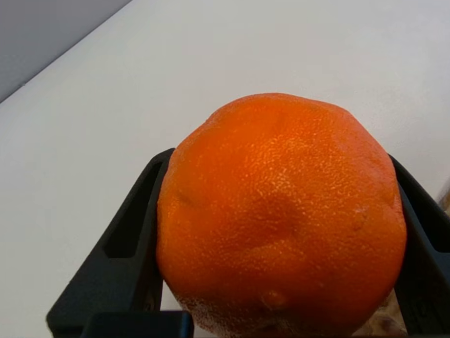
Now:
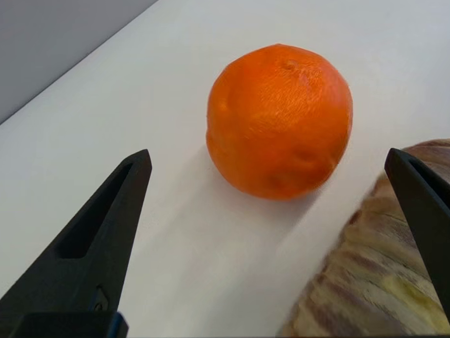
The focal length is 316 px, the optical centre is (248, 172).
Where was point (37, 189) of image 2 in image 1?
[23, 194]
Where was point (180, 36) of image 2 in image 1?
[195, 11]
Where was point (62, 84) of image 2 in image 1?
[56, 69]
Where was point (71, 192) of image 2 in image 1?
[63, 199]
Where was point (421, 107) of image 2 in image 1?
out of view
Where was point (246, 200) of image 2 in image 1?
hidden
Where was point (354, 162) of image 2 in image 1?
[414, 163]
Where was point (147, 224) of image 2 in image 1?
hidden
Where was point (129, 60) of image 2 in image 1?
[134, 40]
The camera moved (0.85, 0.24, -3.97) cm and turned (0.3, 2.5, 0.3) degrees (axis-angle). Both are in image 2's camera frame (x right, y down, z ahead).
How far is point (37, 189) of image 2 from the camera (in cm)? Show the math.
Same point in image 1: (23, 194)
Lens distortion: small
Corrected for the turn = (23, 194) rotated by (-0.3, -2.5, -0.3) degrees = (2, 198)
Disparity in x = 2 - 37 = -35 px
Pixels from centre = 2 - 248 = -246 px
Depth = (focal length · move right - pixels from centre · move ahead) / disparity = (316 · 0.85 - (-246) · (-3.97)) / (-35) = (268.6 - 976.62) / (-35) = -708.02 / (-35) = 20.2 cm
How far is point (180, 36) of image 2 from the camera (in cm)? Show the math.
Same point in image 1: (195, 11)
Lens distortion: small
Corrected for the turn = (195, 11) rotated by (-0.3, -2.5, -0.3) degrees = (180, 12)
Disparity in y = 12 - 36 = -24 px
Pixels from centre = 12 - 172 = -160 px
Depth = (focal length · move down - pixels from centre · move ahead) / disparity = (316 · 0.24 - (-160) · (-3.97)) / (-24) = (75.84 - 635.2) / (-24) = -559.36 / (-24) = 23.3 cm
